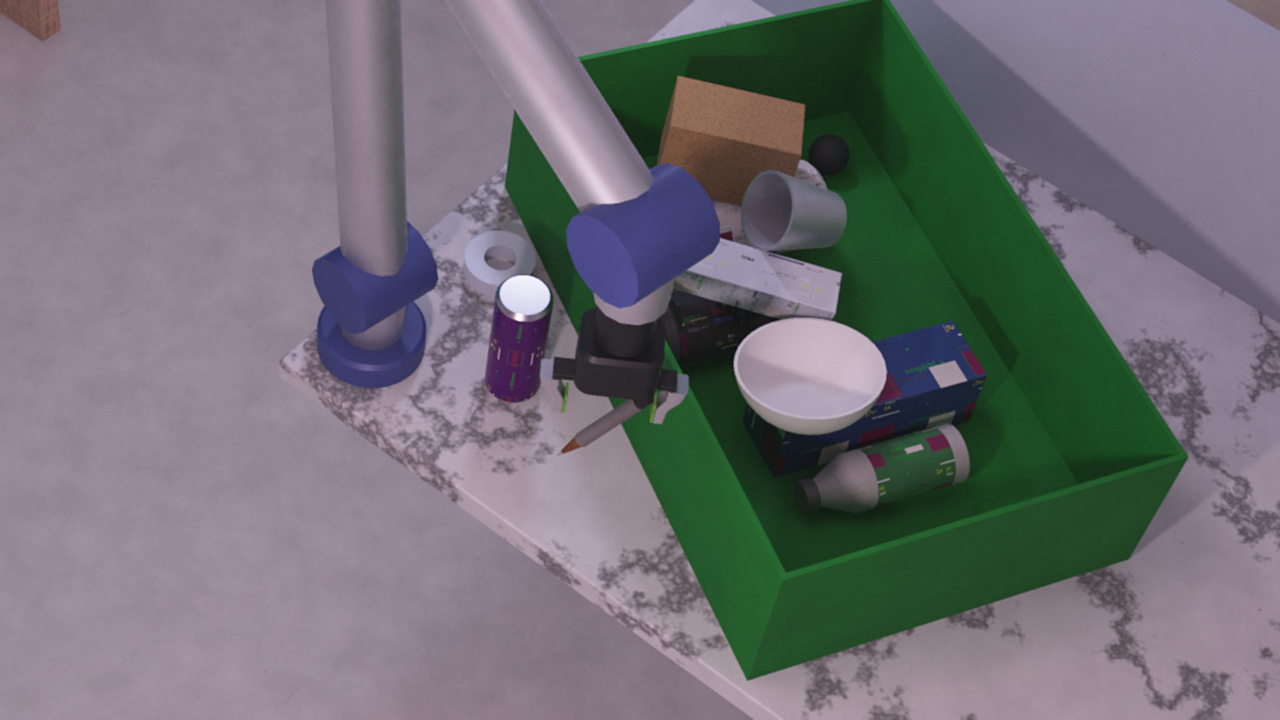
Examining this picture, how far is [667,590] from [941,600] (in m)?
0.24

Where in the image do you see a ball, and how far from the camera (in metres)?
[829,154], 2.273 metres

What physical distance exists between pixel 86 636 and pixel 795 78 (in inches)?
42.51

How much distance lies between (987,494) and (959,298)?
23.8 cm

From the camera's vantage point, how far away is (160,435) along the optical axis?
2799 millimetres

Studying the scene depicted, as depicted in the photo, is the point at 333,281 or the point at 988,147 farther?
the point at 988,147

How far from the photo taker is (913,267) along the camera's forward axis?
224.5cm

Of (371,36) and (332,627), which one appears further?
(332,627)

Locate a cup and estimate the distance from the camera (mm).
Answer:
[790, 214], 2093 mm

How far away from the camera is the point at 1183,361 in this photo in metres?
2.22

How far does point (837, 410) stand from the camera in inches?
79.04

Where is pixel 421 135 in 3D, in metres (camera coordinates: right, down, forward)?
(-0.315, -0.323, 3.167)

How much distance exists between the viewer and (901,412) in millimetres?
2063

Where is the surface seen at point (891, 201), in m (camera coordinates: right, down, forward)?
(0.262, -0.165, 2.296)

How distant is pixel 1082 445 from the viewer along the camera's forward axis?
2.08m

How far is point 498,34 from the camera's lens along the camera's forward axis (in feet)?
5.25

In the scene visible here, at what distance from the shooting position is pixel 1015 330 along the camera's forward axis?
7.046ft

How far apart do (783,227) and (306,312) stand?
40.98 inches

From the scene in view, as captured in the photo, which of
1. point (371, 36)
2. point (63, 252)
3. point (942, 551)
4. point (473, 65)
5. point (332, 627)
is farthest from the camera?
point (473, 65)
